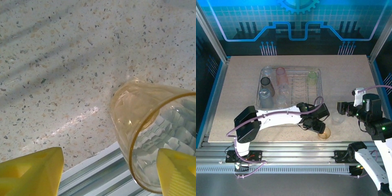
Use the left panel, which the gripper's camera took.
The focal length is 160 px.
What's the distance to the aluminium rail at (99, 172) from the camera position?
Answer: Approx. 18.3 centimeters.
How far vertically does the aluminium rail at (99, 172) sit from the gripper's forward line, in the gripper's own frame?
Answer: Down 8.7 centimeters.
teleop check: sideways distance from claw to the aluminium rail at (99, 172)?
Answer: Left 1.1 centimeters.
